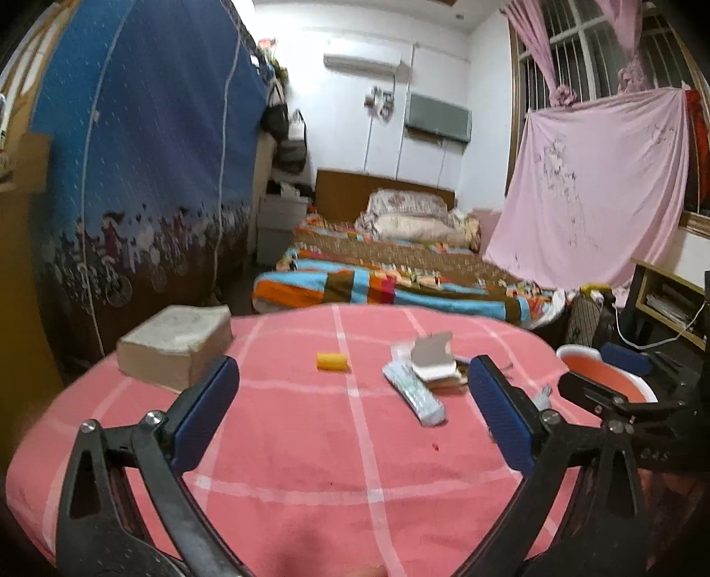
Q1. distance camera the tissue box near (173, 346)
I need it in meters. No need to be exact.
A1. The tissue box near (173, 346) sits about 0.19 m away.

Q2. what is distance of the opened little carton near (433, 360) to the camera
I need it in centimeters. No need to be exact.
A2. That's 25 cm.

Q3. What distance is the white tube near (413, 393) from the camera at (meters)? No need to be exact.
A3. 0.21 m.

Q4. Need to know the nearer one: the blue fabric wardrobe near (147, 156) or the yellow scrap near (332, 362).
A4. Closer: the yellow scrap

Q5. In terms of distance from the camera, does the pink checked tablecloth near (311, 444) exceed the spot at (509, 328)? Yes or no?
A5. no

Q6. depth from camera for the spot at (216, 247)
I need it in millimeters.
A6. Depth: 1185 mm.

